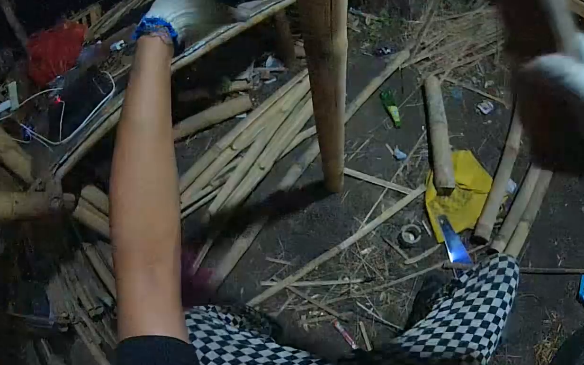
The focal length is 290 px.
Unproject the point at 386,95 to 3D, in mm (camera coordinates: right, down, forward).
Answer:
(444, -416, 1293)

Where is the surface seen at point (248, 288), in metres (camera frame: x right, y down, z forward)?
(-0.176, 0.408, 1.069)

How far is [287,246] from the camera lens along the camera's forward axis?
109.2 centimetres

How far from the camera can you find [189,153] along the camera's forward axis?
4.555 feet

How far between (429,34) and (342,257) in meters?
1.36

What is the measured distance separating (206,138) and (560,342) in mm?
1906

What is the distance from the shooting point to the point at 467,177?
42.80 inches

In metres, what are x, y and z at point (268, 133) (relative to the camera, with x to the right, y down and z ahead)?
(-0.109, -0.219, 1.302)

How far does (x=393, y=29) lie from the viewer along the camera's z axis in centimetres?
149.5

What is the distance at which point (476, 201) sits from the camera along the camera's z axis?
3.379ft

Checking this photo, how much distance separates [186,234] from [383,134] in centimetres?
94.9

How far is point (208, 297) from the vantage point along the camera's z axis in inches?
42.15

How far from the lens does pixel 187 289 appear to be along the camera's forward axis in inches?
43.02

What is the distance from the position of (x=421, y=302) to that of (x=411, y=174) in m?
0.52

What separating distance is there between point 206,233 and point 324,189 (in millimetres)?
503

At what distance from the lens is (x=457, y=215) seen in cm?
102.8

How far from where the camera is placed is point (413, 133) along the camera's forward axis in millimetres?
1222

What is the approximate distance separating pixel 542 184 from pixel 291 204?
3.687 feet
